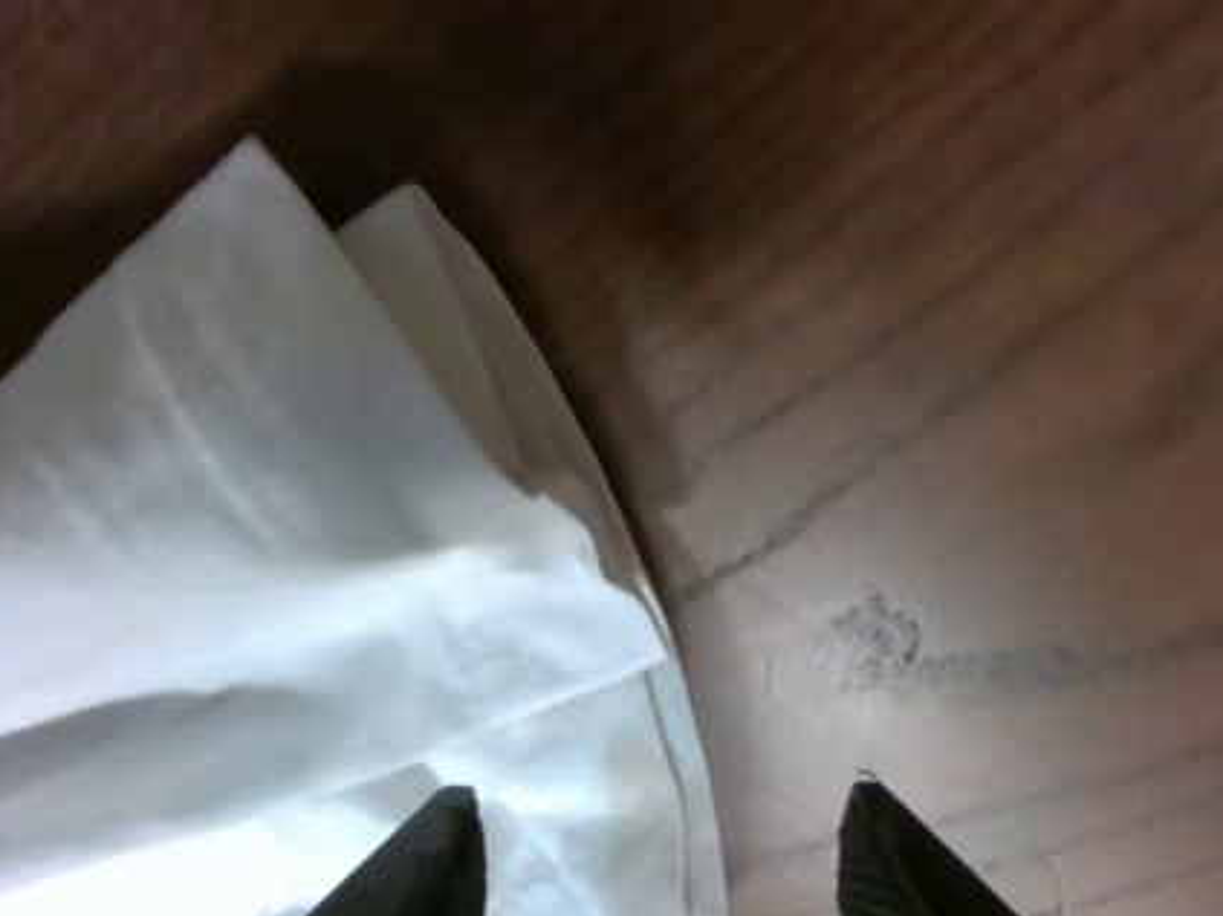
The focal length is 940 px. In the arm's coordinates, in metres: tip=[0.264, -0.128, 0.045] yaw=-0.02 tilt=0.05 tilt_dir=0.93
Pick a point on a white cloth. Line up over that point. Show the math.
White cloth: pixel (235, 596)
Spot straight below the gripper: (652, 643)
Offset right in the picture: about -0.054 m
Offset up in the picture: about 0.012 m
Picture right, in the arm's axes = (cos(yaw), sin(yaw)) = (cos(-0.02), sin(-0.02)) = (1.000, -0.020)
Picture up, in the arm's axes = (-sin(yaw), cos(yaw)) = (0.020, 1.000)
Move = offset right * picture right + offset up * picture up = -0.054 * (1.000, -0.020) + 0.012 * (0.020, 1.000) = (-0.054, 0.013) m
Target = tip + move = (0.264, -0.128) + (-0.054, 0.013) = (0.210, -0.115) m
Length of the move = sqrt((-0.054)^2 + 0.013^2) = 0.056 m
Lined up already (within 0.02 m)? 0.056 >= 0.02, so no
